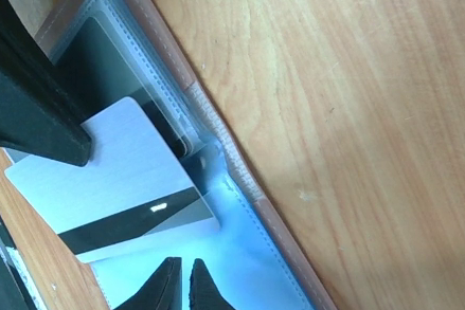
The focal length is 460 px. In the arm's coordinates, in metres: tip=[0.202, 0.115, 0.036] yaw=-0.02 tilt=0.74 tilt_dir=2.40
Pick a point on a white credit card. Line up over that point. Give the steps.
White credit card: pixel (122, 205)
Going straight down, the gripper lands at: (212, 248)
Error right in the picture ≈ -0.034 m
Error up in the picture ≈ 0.011 m
Picture right, in the arm's axes = (cos(yaw), sin(yaw)) = (cos(-0.02), sin(-0.02)) = (1.000, -0.020)
Picture up, in the arm's axes = (-sin(yaw), cos(yaw)) = (0.020, 1.000)
Move = error right · picture right + error up · picture up = -0.034 · (1.000, -0.020) + 0.011 · (0.020, 1.000) = (-0.034, 0.012) m
Target = tip + move = (0.202, 0.115) + (-0.034, 0.012) = (0.168, 0.127) m
Distance to move = √((-0.034)² + 0.012²) = 0.036 m
Lined up already (within 0.02 m)? 0.036 ≥ 0.02, so no
